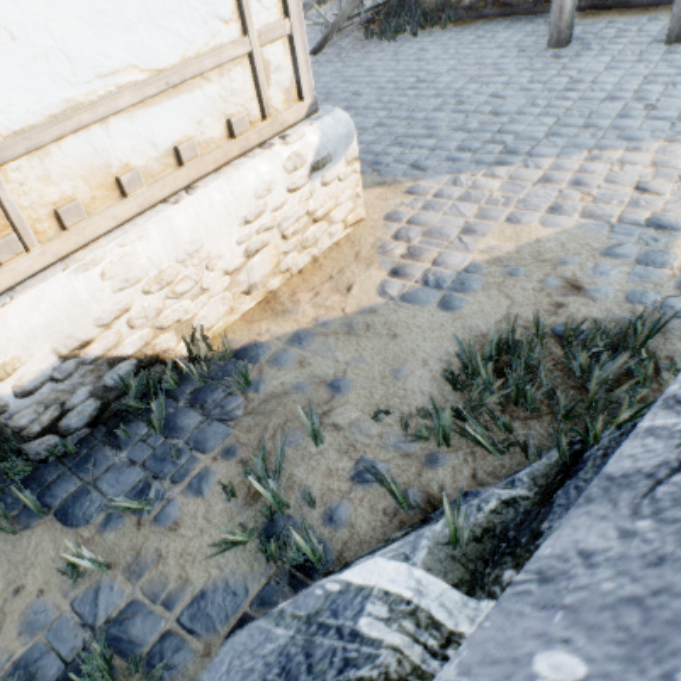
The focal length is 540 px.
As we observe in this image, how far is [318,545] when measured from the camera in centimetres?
253

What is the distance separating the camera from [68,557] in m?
2.50

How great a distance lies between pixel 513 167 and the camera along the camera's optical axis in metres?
5.35

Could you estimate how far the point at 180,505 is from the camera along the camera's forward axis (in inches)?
113

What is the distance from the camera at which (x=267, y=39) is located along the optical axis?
3771 mm

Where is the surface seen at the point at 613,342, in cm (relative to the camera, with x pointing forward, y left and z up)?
(337, -156, -1)

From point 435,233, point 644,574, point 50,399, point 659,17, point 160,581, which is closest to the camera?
point 644,574

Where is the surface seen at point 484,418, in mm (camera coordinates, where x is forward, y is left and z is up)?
(3098, -769, -428)

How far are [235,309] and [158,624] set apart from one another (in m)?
2.25

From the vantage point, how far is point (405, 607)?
2.13m

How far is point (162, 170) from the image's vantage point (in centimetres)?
348

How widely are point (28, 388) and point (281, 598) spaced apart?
183 centimetres

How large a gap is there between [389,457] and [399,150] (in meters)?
4.13

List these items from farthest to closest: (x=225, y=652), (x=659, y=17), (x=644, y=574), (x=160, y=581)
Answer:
(x=659, y=17), (x=160, y=581), (x=225, y=652), (x=644, y=574)

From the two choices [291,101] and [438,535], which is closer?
[438,535]

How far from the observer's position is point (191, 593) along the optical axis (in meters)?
2.49

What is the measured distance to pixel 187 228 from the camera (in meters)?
3.46

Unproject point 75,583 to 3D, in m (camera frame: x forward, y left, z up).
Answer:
(2.58, 1.33, -1.22)

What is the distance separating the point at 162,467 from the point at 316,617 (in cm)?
139

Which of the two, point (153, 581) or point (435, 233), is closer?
point (153, 581)

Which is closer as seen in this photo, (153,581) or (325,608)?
(325,608)

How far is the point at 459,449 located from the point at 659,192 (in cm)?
306

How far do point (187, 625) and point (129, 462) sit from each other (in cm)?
109
